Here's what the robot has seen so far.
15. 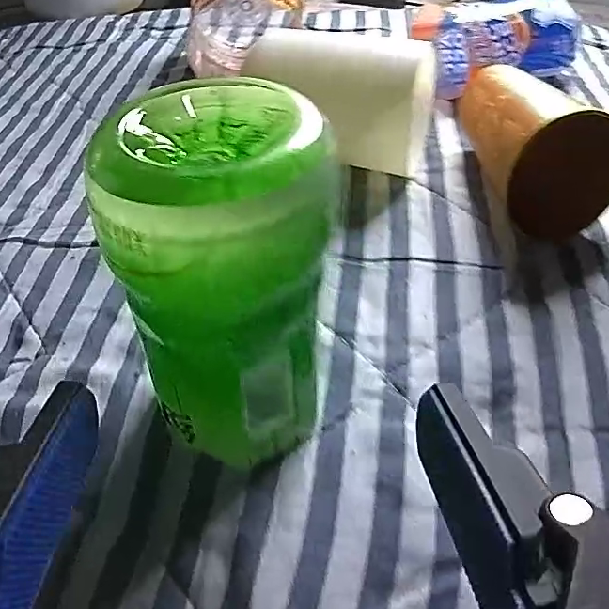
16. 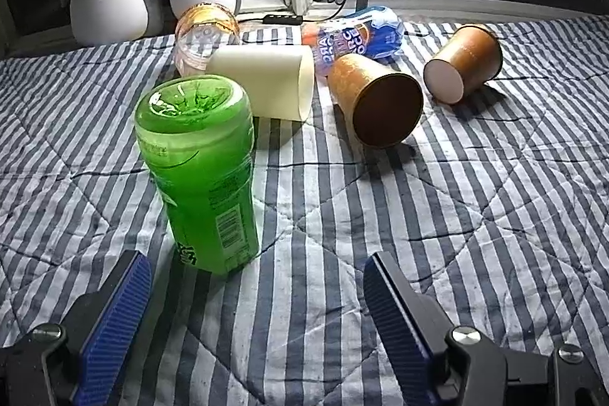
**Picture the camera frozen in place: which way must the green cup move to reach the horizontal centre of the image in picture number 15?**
Right

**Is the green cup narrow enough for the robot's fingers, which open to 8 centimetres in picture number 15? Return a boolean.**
True

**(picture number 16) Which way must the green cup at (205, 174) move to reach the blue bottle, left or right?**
Right

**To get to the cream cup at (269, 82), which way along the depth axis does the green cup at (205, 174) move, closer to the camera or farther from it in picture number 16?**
Farther

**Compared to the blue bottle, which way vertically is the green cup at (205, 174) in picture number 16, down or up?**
Down

